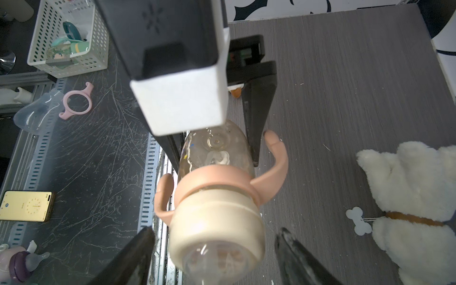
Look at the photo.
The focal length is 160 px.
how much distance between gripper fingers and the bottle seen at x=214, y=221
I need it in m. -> Roughly 0.020 m
